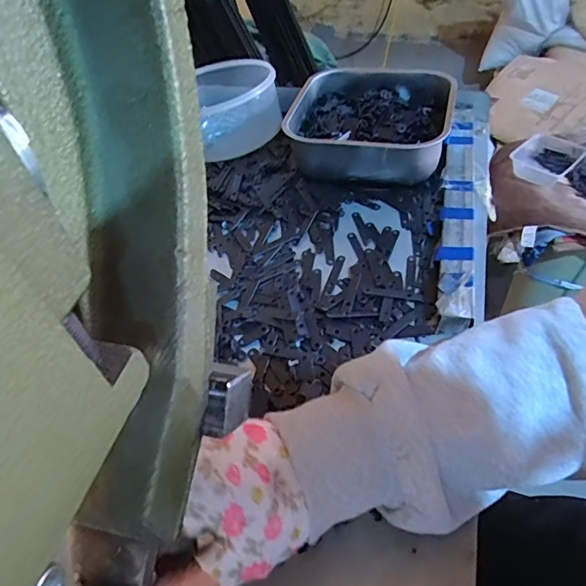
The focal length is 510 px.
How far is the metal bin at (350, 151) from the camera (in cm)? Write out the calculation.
Edges: (281, 126), (451, 126)
True span ≈ 19.9 cm
Span in the image = 451 - 281 = 170 px
Depth = focal length * true span / span in the image = 510 * 19.9 / 170 = 59.7 cm
